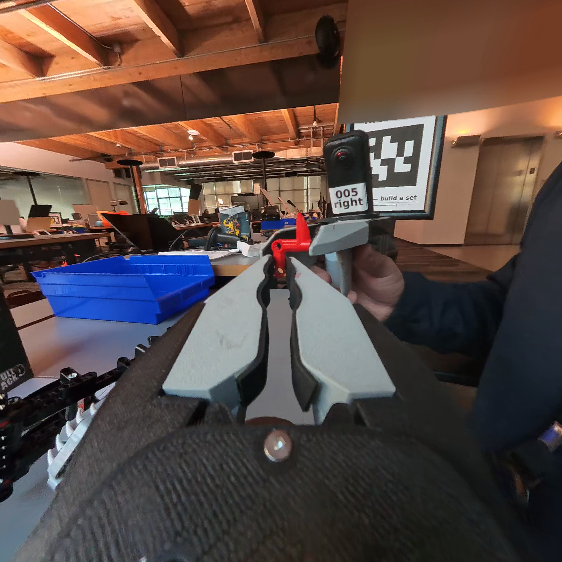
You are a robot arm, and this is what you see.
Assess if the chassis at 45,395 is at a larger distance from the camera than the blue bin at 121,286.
Nope
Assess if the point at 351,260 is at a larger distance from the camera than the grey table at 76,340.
Nope
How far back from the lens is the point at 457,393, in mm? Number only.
290
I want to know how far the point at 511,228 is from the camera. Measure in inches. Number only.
183.3
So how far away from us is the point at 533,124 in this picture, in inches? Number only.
160.7
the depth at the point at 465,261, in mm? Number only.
4002
